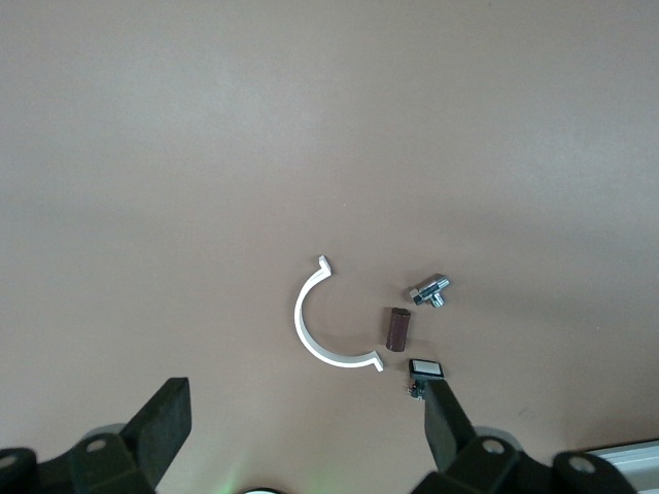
Operator: How much distance separates the camera from the spot at (234, 287)?
Robot: I'd say 24.4 inches.
Operator: The spot at (98, 374) is how far from the camera?
Robot: 26.4 inches.
Operator: Which is further into the scene, the spot at (309, 383) or the spot at (479, 58)?
Robot: The spot at (309, 383), I'd say.
Operator: What depth does the camera see the spot at (380, 111) at?
Robot: It's 21.5 inches away.
Operator: Measure the straight-line distance from the spot at (271, 205) to the spot at (79, 181).
Robot: Somewhere around 11.5 inches.
Operator: What's the depth of the spot at (79, 181) in this frame?
Robot: I'd say 23.4 inches.
Operator: What's the depth of the spot at (271, 205) in this frame?
Robot: 23.1 inches.
Operator: how far away is the spot at (98, 374) from the spot at (479, 58)
Robot: Estimated: 30.1 inches.
